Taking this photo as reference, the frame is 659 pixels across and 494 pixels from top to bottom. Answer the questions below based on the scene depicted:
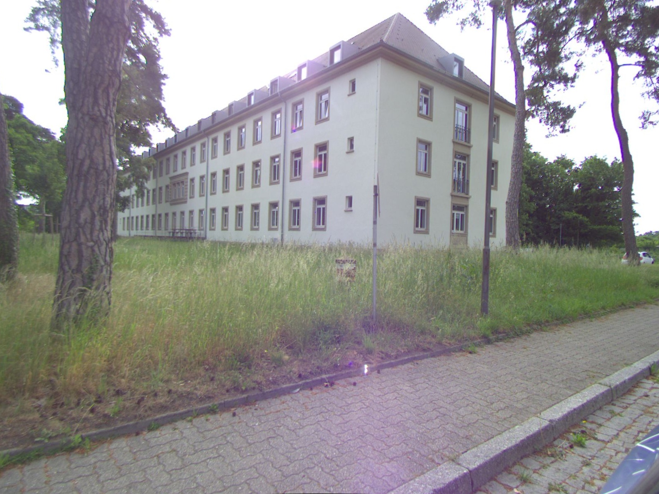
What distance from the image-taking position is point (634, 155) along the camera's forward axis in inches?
962

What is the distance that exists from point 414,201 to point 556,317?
60.6 feet

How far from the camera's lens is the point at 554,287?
865 centimetres

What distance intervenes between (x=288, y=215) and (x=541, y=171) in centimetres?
6086

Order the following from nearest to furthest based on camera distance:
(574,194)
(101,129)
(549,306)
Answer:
(101,129)
(549,306)
(574,194)

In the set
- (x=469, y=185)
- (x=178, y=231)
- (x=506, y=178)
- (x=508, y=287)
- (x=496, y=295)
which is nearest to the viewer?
(x=496, y=295)

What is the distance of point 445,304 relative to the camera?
6.62 m

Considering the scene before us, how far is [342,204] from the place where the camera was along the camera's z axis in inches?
1005

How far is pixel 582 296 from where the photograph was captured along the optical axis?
898 centimetres

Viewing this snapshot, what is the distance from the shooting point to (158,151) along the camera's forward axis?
53054 mm

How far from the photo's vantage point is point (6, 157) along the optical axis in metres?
7.05

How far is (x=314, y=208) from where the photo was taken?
27796 millimetres

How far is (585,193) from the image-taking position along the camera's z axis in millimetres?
67104

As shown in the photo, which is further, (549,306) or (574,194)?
(574,194)

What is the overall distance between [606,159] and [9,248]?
78.1 meters

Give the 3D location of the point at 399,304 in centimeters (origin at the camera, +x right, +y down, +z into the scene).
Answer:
(119, 94, 699)

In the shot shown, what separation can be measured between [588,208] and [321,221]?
63185 millimetres

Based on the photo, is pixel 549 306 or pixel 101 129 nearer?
pixel 101 129

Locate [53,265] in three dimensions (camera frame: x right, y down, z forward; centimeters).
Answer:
(-899, 58, 1312)

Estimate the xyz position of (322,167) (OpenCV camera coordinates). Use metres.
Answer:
(-0.48, -5.11, 27.31)

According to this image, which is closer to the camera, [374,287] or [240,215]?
[374,287]

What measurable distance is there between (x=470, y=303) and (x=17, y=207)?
8157 millimetres

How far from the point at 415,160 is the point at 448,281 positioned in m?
19.4
